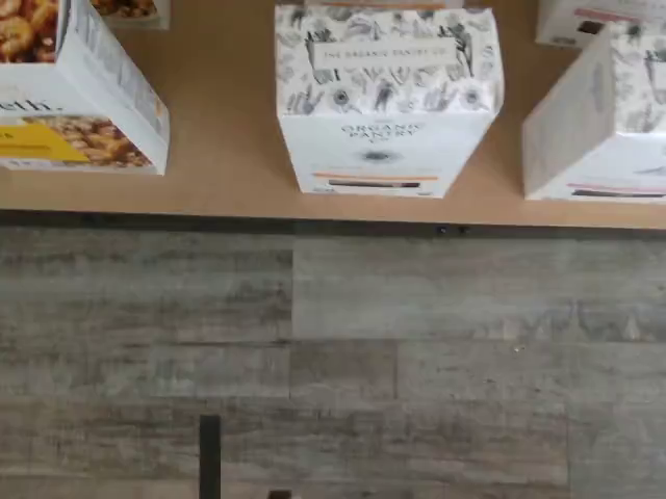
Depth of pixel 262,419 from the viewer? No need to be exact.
I'd estimate 57 centimeters.

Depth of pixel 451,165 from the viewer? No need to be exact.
I'd estimate 43 centimeters.

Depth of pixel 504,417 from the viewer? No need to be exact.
I'd estimate 56 centimeters.

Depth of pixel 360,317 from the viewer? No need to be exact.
I'd estimate 58 centimeters.

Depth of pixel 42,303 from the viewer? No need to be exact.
I'd estimate 58 centimeters.

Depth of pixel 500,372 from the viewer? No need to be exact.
I'd estimate 57 centimeters.

